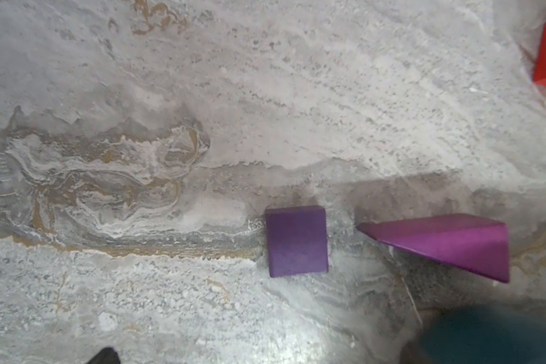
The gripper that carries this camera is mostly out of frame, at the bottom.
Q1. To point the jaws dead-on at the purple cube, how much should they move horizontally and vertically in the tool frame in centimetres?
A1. 1.8 centimeters right and 0.1 centimeters up.

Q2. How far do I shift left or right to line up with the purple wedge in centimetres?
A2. 8.3 centimeters right.

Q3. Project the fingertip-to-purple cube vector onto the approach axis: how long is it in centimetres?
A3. Roughly 5.6 centimeters.

